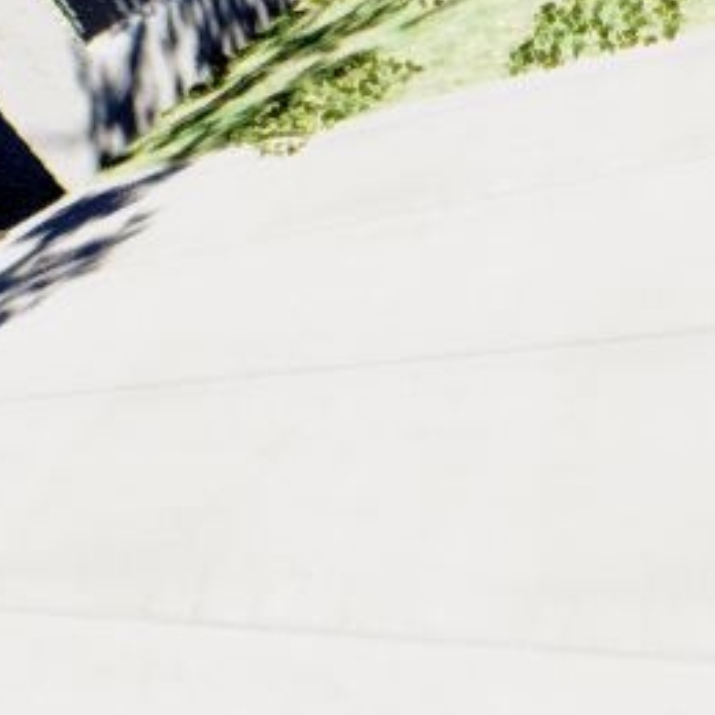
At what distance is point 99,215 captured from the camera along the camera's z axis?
8.06 metres

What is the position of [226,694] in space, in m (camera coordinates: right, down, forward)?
(-0.38, 1.06, 3.28)

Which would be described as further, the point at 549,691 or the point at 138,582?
the point at 138,582

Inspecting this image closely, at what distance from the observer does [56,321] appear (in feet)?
21.7

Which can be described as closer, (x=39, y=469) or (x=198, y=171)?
(x=39, y=469)

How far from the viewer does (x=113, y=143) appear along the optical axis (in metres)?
9.36

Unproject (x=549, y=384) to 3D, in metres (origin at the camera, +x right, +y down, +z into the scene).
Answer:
(0.77, 0.10, 3.46)

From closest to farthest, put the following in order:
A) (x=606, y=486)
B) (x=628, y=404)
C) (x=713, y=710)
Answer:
1. (x=713, y=710)
2. (x=606, y=486)
3. (x=628, y=404)

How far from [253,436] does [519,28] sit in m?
4.17

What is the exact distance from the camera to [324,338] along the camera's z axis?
4.62 metres

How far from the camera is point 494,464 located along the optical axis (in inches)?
131

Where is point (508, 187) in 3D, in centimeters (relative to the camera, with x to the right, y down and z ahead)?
(84, -95, 479)

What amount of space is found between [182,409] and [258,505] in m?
1.09

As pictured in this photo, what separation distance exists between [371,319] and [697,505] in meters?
2.18

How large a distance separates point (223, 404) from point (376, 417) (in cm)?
104

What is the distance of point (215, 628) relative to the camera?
354 centimetres

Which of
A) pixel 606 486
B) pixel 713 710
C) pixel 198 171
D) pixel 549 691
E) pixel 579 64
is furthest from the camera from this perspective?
pixel 198 171

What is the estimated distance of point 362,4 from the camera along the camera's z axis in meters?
9.67

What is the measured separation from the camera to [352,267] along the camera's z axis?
5041 mm

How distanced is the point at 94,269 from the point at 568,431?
188 inches

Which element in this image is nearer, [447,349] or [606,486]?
[606,486]

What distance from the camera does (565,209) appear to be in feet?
14.2

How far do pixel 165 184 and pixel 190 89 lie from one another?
2643mm
